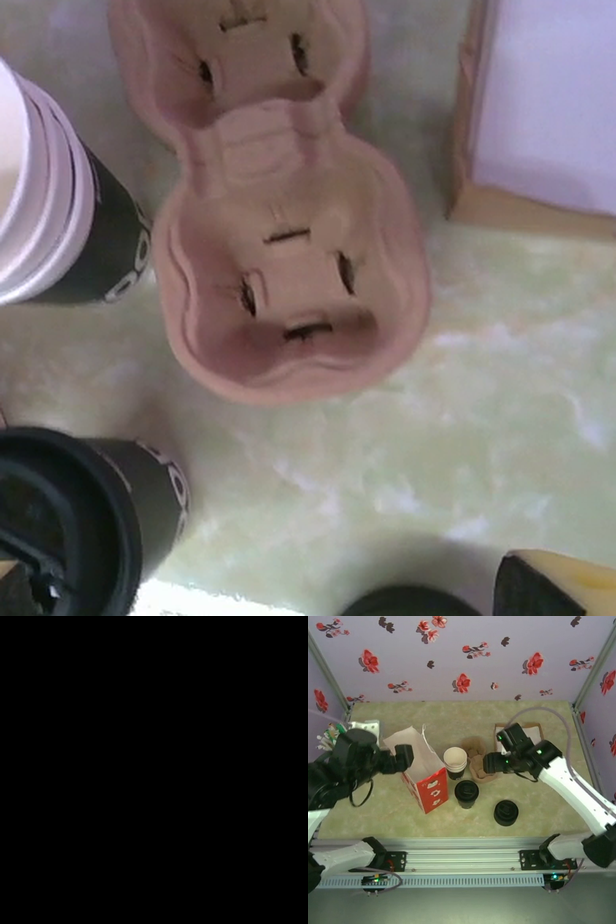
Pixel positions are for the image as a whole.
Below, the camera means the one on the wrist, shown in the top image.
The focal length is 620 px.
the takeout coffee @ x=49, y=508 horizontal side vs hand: left
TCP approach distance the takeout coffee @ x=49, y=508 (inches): 4
